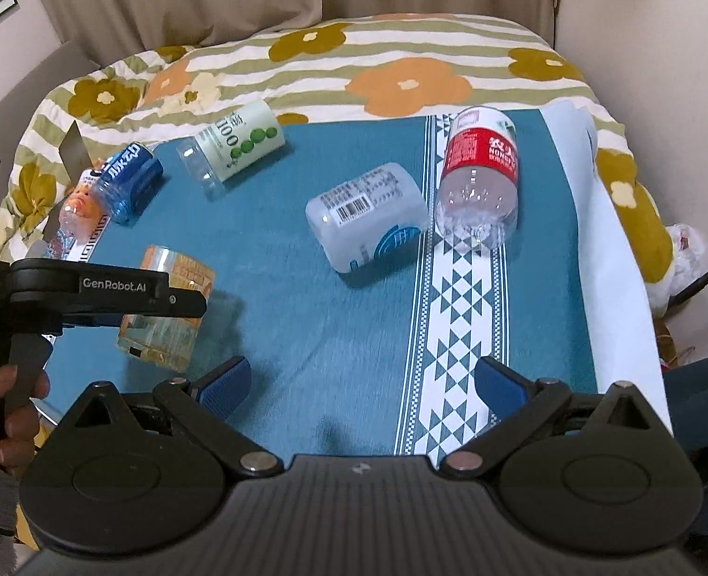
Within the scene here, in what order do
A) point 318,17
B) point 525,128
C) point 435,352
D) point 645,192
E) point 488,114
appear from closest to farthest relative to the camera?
point 435,352 < point 488,114 < point 525,128 < point 645,192 < point 318,17

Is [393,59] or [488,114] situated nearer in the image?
[488,114]

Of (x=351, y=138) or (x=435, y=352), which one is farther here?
(x=351, y=138)

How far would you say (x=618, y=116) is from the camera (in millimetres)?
683

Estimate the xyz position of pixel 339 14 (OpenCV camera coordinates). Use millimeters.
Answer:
(-66, -1102, 1092)

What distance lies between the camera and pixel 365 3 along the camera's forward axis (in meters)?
1.04

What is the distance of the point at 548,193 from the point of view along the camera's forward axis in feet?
0.92

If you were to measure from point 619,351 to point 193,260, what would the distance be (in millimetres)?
287

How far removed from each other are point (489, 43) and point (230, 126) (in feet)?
2.94

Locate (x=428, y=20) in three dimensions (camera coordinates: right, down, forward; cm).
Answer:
(24.5, -88.3, 88.7)

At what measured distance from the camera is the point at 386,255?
0.916ft

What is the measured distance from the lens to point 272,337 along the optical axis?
26.0cm

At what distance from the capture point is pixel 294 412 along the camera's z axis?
0.23m

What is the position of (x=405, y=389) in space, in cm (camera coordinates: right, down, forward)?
(3.4, 6.8, 22.6)

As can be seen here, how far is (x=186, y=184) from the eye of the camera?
1.229 feet

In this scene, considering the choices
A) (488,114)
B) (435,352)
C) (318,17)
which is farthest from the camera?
(318,17)

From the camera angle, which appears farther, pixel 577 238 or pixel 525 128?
pixel 525 128

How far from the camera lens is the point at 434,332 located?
0.24 m

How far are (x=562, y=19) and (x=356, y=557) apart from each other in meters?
1.48

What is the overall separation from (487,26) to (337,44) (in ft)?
1.71

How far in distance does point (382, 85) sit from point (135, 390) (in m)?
0.79

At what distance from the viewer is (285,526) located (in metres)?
0.04

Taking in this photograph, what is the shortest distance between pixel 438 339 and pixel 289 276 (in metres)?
0.13
